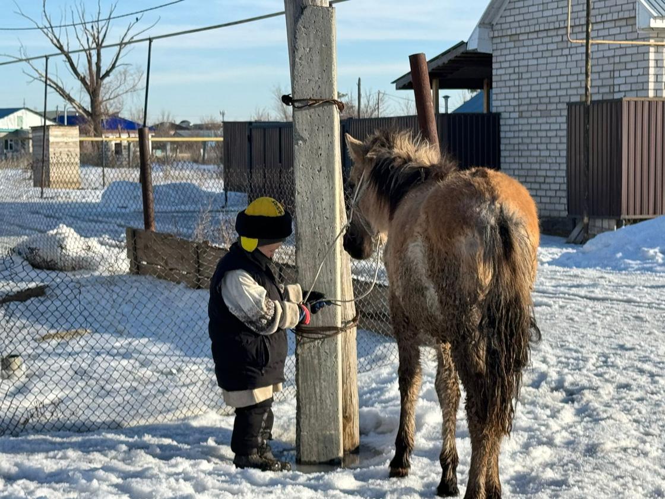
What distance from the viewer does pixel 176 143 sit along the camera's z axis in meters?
46.4

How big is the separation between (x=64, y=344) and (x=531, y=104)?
44.0ft

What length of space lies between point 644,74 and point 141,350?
501 inches

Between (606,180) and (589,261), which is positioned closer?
(589,261)

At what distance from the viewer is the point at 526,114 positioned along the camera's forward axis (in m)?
18.3

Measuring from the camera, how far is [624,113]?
578 inches

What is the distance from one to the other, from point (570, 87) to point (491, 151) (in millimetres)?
2301

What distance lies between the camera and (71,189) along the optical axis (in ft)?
82.5

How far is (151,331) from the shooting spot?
8305 mm

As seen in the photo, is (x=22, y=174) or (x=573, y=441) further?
(x=22, y=174)

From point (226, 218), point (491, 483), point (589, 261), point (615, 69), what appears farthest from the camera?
point (615, 69)

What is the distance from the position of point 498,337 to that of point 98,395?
3.70 meters

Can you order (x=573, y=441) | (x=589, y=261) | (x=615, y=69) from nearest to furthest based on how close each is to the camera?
(x=573, y=441), (x=589, y=261), (x=615, y=69)

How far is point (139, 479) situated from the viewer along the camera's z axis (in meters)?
4.02

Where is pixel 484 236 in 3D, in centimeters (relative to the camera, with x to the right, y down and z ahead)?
(70, -6, 364)

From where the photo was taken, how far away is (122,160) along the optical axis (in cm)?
4150

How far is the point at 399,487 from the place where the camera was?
4.20 metres

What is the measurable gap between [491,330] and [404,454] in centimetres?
112

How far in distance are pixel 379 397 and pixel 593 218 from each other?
36.0 ft

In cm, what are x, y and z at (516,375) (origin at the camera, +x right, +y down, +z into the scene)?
(88, 60, 381)

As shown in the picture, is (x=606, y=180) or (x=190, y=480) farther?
(x=606, y=180)

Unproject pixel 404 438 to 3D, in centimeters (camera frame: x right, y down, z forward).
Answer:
(41, 107, 448)

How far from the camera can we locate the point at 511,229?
12.0 feet
